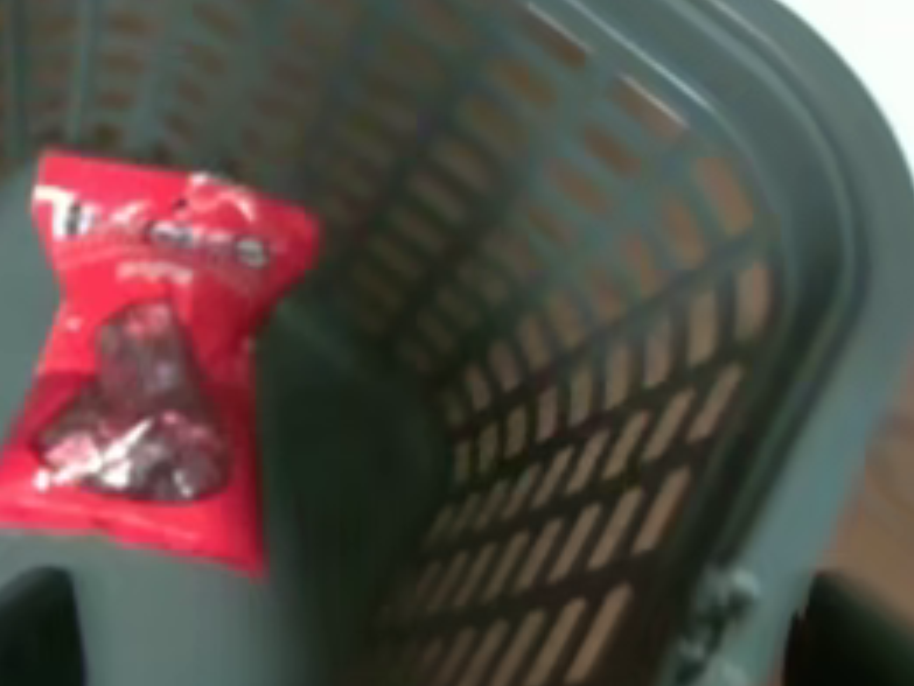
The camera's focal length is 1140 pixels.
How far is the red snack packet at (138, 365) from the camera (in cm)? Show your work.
True size ~ 14.8 cm
Edges: (108, 538), (172, 173)
Size in the image = sqrt((172 - 108)**2 + (538 - 173)**2) = 371 px
Distance from the camera = focal length * true size / size in the image = 1140 * 14.8 / 371 = 45.5 cm
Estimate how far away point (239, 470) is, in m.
0.447
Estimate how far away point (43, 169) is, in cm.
47.2
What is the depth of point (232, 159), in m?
0.475
